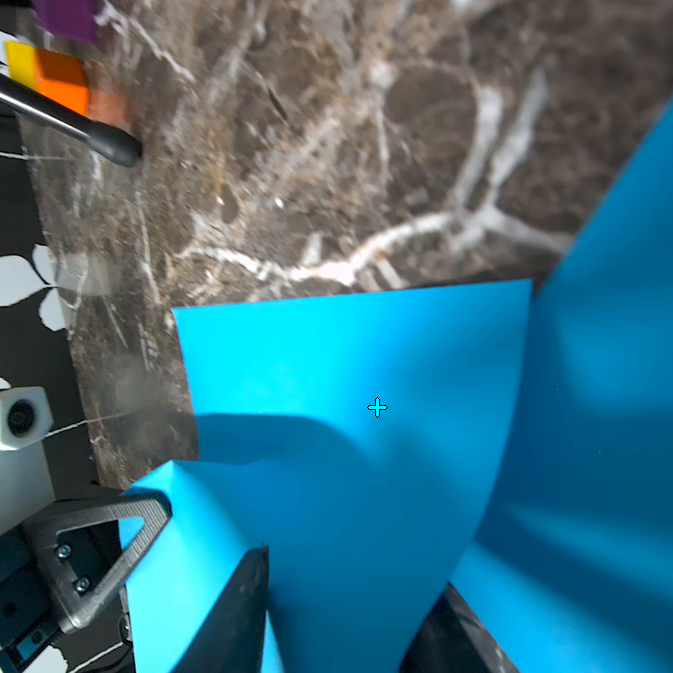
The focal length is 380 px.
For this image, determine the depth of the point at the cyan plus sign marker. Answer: 120 millimeters
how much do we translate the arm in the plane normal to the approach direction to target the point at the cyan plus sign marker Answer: 15 millimeters right, 17 millimeters up
